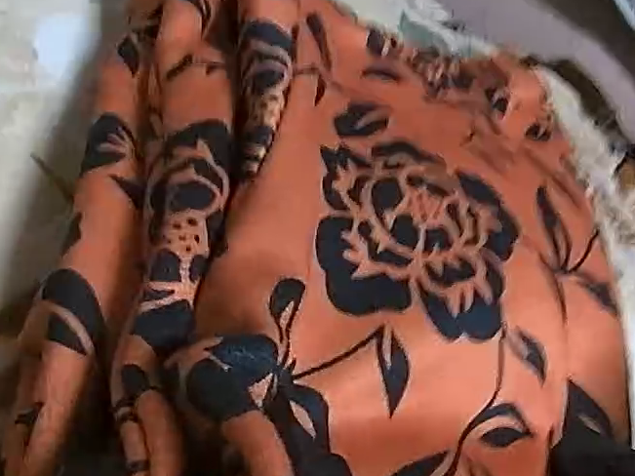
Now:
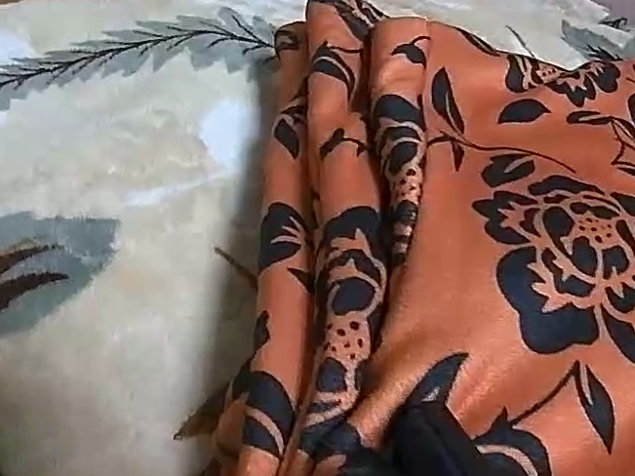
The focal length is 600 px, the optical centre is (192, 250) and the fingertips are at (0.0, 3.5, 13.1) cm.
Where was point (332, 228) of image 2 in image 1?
[175, 140]
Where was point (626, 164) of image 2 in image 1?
[474, 146]
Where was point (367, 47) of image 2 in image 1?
out of view
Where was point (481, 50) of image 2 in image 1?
[341, 12]
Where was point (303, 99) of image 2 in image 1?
[156, 21]
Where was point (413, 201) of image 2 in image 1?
[270, 126]
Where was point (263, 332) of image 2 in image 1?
[75, 233]
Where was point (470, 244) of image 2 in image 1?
[305, 189]
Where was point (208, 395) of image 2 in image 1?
[12, 297]
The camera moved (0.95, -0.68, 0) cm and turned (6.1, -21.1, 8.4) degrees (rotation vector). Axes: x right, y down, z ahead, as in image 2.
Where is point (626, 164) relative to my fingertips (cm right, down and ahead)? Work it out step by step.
Match in image 1: (474, 146)
Lens distortion: too large to triangulate
Depth by eye ≈ 17.2 cm
Right of the camera ≈ 15.6 cm
Down from the camera ≈ -3.1 cm
Offset = (right, down, depth) - fingertips = (15.6, -3.1, 17.2) - (0.0, 3.5, 13.1) = (15.6, -6.6, 4.1) cm
Between the fingers? no
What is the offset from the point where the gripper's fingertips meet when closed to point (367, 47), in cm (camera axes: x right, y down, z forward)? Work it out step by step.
Match in image 1: out of view, so can't triangulate
Depth by eye ≈ 21.0 cm
Right of the camera ≈ 6.6 cm
Down from the camera ≈ -7.7 cm
Offset = (right, down, depth) - fingertips = (6.6, -7.7, 21.0) - (0.0, 3.5, 13.1) = (6.6, -11.2, 7.9) cm
Between the fingers? no
